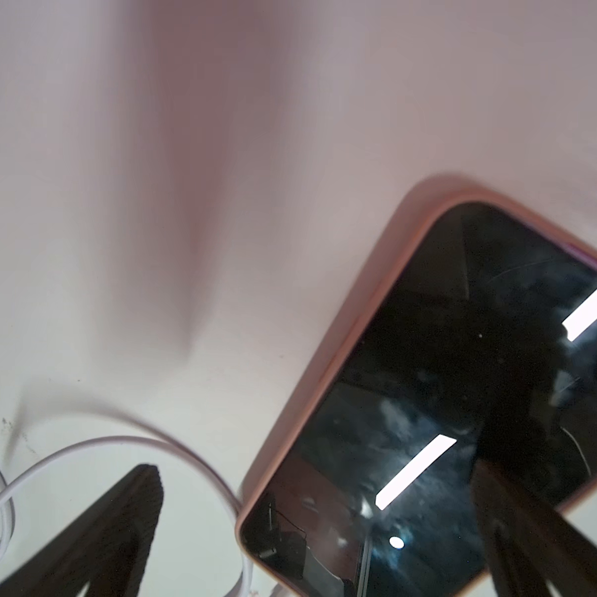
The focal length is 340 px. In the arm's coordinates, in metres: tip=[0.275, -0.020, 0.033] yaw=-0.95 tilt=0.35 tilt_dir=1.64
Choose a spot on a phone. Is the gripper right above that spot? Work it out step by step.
Phone: pixel (521, 357)
Going straight down, the gripper lands at: (329, 444)
Gap right in the picture ≈ 0.050 m
Gap up in the picture ≈ 0.037 m
Picture right, in the arm's axes = (cos(yaw), sin(yaw)) = (cos(-0.95), sin(-0.95)) = (0.582, -0.813)
Picture up, in the arm's axes = (-sin(yaw), cos(yaw)) = (0.813, 0.582)
Move = gap right * picture right + gap up * picture up = 0.050 * (0.582, -0.813) + 0.037 * (0.813, 0.582) = (0.059, -0.019) m
Goal = tip + move = (0.275, -0.020) + (0.059, -0.019) = (0.334, -0.039) m
Distance to move = sqrt(0.059^2 + (-0.019)^2) = 0.062 m
Lined up (within 0.02 m)? 0.062 >= 0.02, so no
